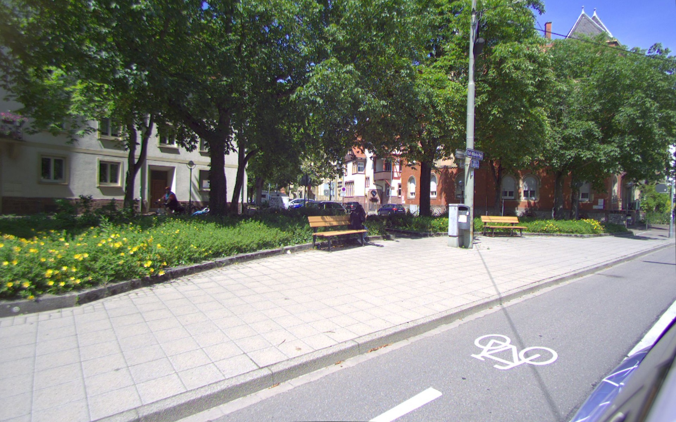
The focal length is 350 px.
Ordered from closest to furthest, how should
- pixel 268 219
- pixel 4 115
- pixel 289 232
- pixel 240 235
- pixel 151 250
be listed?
pixel 151 250 → pixel 240 235 → pixel 289 232 → pixel 268 219 → pixel 4 115

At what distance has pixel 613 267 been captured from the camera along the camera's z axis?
9.11m

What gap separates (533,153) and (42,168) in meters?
29.8

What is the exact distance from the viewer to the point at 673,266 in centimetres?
934

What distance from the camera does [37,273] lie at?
4300 mm

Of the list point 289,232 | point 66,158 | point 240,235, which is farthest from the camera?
point 66,158

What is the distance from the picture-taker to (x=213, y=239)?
6.90 metres

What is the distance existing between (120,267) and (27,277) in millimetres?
968

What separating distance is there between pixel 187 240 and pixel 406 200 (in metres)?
39.2

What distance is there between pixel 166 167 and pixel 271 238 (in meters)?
21.3

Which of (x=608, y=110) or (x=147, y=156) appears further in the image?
(x=147, y=156)

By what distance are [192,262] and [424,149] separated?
46.1ft

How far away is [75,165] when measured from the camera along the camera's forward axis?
2166 centimetres

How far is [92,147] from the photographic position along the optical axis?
73.3 feet

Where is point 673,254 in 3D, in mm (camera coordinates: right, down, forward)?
(11729, 1588, 12046)

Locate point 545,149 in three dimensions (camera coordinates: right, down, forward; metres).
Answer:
(11.67, -3.05, 19.21)

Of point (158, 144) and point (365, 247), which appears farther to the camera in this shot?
point (158, 144)

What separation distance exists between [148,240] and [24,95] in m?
4.94

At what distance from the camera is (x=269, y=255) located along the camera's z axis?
770 centimetres

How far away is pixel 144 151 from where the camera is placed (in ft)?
69.6

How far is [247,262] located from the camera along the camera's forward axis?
6900 mm

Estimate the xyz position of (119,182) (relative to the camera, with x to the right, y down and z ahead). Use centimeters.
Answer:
(-1450, -157, 2364)

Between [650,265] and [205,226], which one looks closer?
[205,226]
